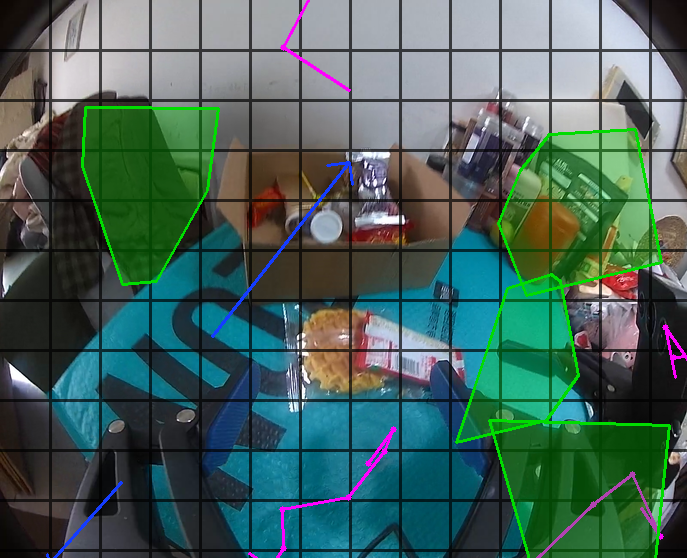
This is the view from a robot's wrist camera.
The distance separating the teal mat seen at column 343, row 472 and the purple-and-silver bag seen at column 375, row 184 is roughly 32.2 centimetres.
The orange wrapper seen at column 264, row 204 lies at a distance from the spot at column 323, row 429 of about 29.4 centimetres.
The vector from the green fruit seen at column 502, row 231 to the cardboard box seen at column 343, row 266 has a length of 37.3 centimetres.
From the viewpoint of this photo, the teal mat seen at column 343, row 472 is 17.8 centimetres away.
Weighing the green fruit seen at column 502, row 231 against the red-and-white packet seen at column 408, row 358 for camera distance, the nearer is the red-and-white packet.
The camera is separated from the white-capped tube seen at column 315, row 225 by 21.8 centimetres.
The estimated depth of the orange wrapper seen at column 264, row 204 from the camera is 34.4 centimetres.
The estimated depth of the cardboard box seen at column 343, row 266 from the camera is 25.6 centimetres.
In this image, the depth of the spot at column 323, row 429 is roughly 20.1 centimetres.
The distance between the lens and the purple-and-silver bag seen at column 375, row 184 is 32.1 centimetres.
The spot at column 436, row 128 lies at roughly 50.3 centimetres from the camera.
